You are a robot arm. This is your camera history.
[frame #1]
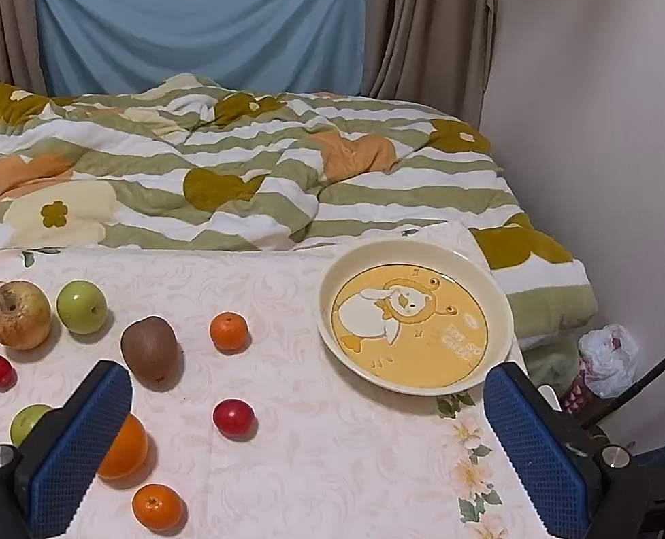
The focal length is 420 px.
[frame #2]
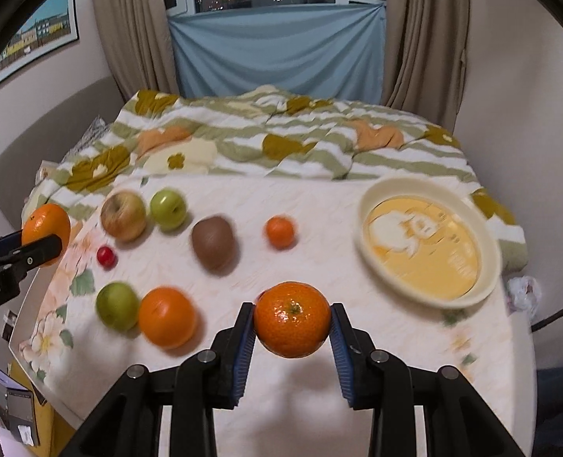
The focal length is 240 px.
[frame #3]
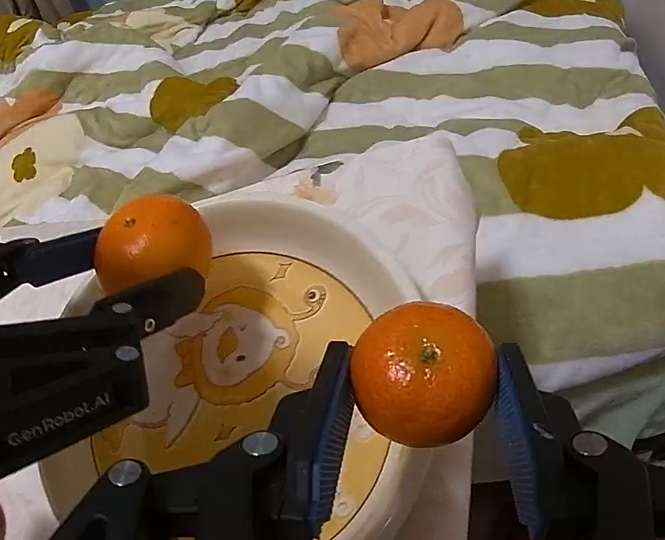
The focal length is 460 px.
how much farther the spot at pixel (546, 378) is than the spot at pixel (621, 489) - 0.289 meters
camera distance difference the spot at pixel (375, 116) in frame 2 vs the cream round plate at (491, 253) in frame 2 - 0.761 meters
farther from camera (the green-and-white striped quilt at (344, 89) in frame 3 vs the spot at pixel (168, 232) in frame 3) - The green-and-white striped quilt at (344, 89) in frame 3
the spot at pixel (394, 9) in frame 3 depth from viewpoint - 0.715 meters
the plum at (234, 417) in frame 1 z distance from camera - 0.310 meters
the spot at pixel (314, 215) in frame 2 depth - 0.307 meters
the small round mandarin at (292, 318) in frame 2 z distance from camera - 0.095 meters
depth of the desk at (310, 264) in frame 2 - 0.257 meters
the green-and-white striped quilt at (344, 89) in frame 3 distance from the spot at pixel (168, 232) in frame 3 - 0.542 meters
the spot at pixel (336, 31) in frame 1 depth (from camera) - 1.417 meters
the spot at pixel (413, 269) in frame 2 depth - 0.235 meters
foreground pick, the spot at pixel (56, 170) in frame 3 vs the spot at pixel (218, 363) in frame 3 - The spot at pixel (218, 363) in frame 3
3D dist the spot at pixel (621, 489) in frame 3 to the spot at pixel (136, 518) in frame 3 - 0.077 meters
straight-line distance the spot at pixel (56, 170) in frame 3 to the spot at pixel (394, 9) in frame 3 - 0.664 meters
